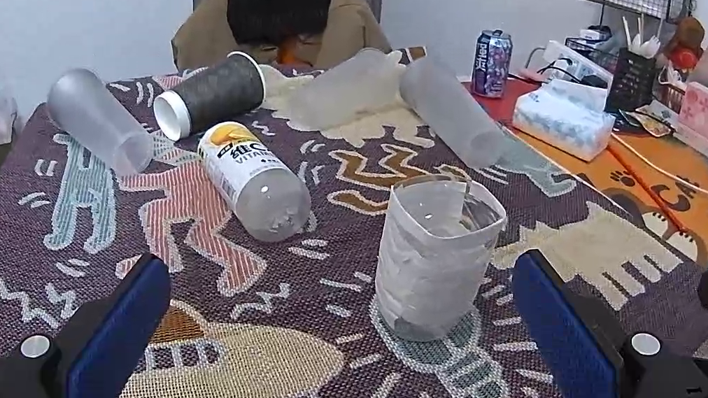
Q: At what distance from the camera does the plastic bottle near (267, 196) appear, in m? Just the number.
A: 0.344
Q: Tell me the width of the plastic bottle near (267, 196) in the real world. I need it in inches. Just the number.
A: 2.3
